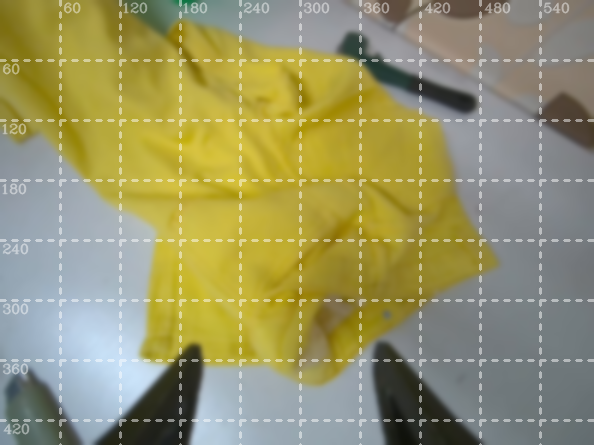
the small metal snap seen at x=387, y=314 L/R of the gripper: right
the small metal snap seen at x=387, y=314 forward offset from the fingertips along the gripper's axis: 12.9 cm
